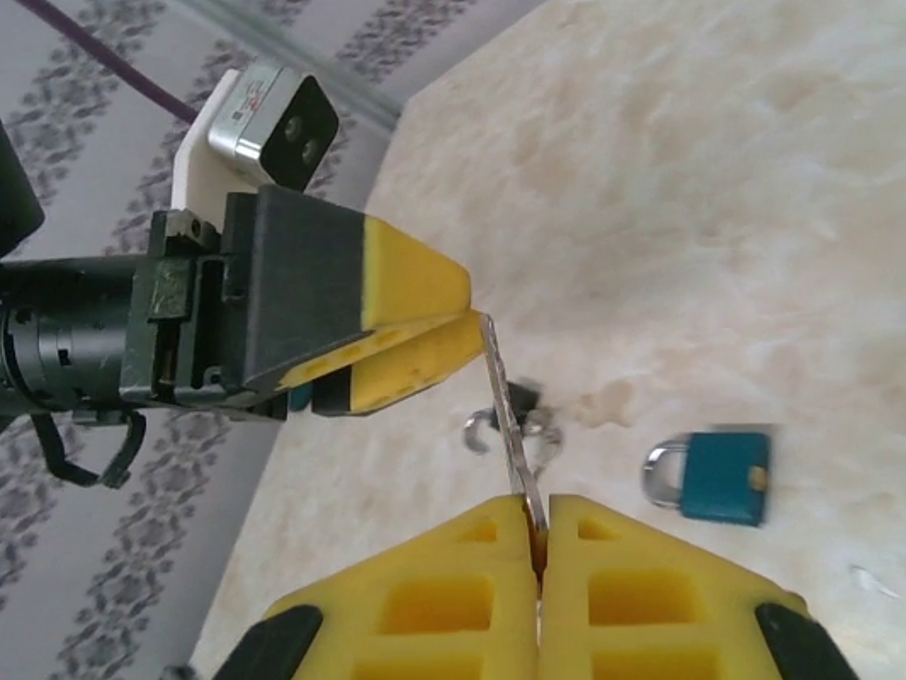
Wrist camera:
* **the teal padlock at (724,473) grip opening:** 0.036 m
